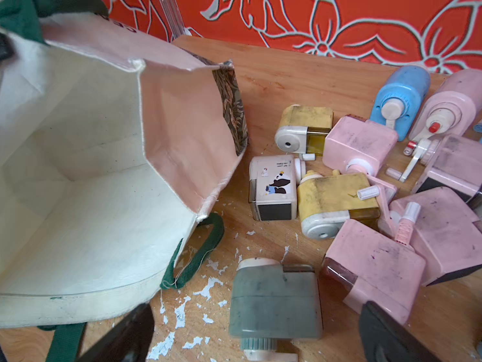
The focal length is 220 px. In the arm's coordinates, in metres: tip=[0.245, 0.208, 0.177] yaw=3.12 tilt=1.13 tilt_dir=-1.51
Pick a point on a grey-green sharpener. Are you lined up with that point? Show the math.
Grey-green sharpener: at (275, 299)
Spot straight below the gripper: (281, 342)
Offset right in the picture ≈ -0.003 m
Offset up in the picture ≈ 0.030 m
Picture right, in the arm's axes = (cos(yaw), sin(yaw)) = (cos(3.12), sin(3.12)) = (-1.000, 0.022)
Picture up, in the arm's axes = (-sin(yaw), cos(yaw)) = (-0.022, -1.000)
Move = offset right * picture right + offset up * picture up = -0.003 * (-1.000, 0.022) + 0.030 * (-0.022, -1.000) = (0.002, -0.030) m
New position = tip + move = (0.245, 0.208) + (0.002, -0.030) = (0.247, 0.178) m
Distance to move = sqrt(0.002^2 + (-0.030)^2) = 0.030 m
Lined up (within 0.02 m)? 0.030 >= 0.02, so no
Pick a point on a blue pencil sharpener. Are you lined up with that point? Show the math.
Blue pencil sharpener: at (403, 92)
Spot straight below the gripper: (281, 342)
Offset right in the picture ≈ 0.178 m
Offset up in the picture ≈ 0.257 m
Picture right, in the arm's axes = (cos(yaw), sin(yaw)) = (cos(3.12), sin(3.12)) = (-1.000, 0.022)
Picture up, in the arm's axes = (-sin(yaw), cos(yaw)) = (-0.022, -1.000)
Move = offset right * picture right + offset up * picture up = 0.178 * (-1.000, 0.022) + 0.257 * (-0.022, -1.000) = (-0.184, -0.253) m
New position = tip + move = (0.245, 0.208) + (-0.184, -0.253) = (0.061, -0.045) m
Distance to move = sqrt((-0.184)^2 + (-0.253)^2) = 0.313 m
Lined up (within 0.02 m)? 0.313 >= 0.02, so no
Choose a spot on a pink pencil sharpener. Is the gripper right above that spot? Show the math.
Pink pencil sharpener: at (375, 266)
Spot straight below the gripper: (281, 342)
Offset right in the picture ≈ 0.090 m
Offset up in the picture ≈ 0.054 m
Picture right, in the arm's axes = (cos(yaw), sin(yaw)) = (cos(3.12), sin(3.12)) = (-1.000, 0.022)
Picture up, in the arm's axes = (-sin(yaw), cos(yaw)) = (-0.022, -1.000)
Move = offset right * picture right + offset up * picture up = 0.090 * (-1.000, 0.022) + 0.054 * (-0.022, -1.000) = (-0.091, -0.052) m
New position = tip + move = (0.245, 0.208) + (-0.091, -0.052) = (0.154, 0.156) m
Distance to move = sqrt((-0.091)^2 + (-0.052)^2) = 0.105 m
Lined up (within 0.02 m)? 0.105 >= 0.02, so no
